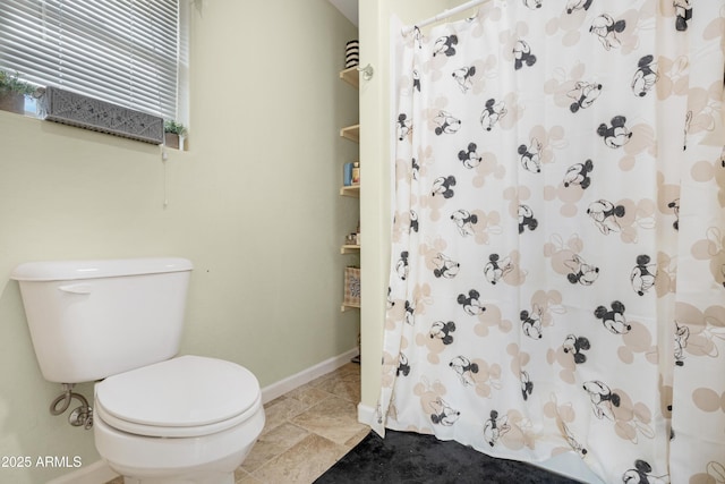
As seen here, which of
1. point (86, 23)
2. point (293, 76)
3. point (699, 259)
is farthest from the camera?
point (293, 76)

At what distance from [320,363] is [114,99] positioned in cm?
167

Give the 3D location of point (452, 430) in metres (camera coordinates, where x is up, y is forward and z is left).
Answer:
(-0.77, 1.40, -0.37)

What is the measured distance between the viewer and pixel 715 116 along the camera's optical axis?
942 millimetres

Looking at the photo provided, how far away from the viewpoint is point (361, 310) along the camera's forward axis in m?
1.61

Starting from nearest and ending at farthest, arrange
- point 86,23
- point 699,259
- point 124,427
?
1. point 124,427
2. point 699,259
3. point 86,23

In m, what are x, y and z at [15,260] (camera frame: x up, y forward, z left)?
(-0.05, 1.03, 1.05)

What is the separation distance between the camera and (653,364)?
1040 mm

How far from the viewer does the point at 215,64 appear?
1.55 metres

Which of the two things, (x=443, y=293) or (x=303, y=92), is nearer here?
(x=443, y=293)

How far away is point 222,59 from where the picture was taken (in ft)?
5.17

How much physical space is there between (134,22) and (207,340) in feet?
4.37

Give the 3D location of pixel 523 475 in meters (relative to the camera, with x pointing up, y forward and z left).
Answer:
(-0.84, 1.22, -0.58)

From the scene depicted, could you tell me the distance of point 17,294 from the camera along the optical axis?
104 cm

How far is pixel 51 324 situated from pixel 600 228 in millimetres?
1728

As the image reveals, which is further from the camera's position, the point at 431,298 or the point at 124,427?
the point at 431,298

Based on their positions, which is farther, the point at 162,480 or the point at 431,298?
the point at 431,298

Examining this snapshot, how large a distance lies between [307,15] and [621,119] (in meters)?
1.76

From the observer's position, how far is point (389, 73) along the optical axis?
5.11ft

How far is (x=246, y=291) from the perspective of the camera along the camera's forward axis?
169 centimetres

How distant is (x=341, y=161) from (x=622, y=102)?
155cm

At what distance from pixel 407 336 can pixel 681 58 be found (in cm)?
130

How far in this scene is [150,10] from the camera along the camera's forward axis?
1376 mm
